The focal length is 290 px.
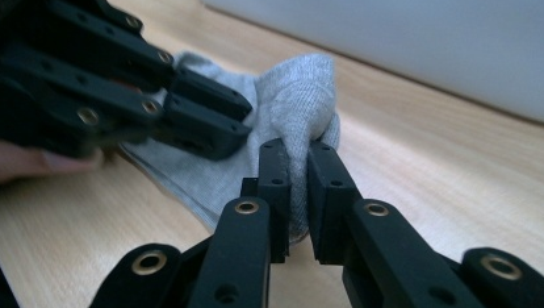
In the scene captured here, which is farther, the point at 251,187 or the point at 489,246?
the point at 489,246

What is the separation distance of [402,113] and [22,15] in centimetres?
16.5

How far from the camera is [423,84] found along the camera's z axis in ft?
0.54

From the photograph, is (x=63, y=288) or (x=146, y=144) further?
(x=146, y=144)

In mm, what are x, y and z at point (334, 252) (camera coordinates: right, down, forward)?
(17, 26, 77)

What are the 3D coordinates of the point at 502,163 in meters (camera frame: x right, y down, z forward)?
(0.107, 0.005, 0.131)

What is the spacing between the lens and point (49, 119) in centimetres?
8.7

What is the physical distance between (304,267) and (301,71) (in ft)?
0.25

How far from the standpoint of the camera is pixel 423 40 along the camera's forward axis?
0.470 feet

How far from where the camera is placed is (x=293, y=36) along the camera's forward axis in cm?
20.5

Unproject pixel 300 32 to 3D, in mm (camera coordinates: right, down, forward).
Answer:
(19, -84, 196)

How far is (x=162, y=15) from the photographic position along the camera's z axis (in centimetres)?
25.4

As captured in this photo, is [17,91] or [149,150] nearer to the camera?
[17,91]

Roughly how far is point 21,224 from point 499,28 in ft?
0.79

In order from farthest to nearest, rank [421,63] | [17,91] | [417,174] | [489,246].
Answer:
[421,63] → [417,174] → [489,246] → [17,91]

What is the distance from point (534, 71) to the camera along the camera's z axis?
12.2 centimetres

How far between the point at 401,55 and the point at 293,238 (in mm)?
124

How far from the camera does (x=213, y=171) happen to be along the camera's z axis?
0.439 feet

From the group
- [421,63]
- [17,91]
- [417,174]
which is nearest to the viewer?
[17,91]

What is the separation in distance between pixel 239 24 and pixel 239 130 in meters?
0.15

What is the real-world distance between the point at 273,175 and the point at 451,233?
87mm

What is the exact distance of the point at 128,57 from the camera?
11.1 centimetres

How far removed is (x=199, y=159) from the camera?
14.3cm
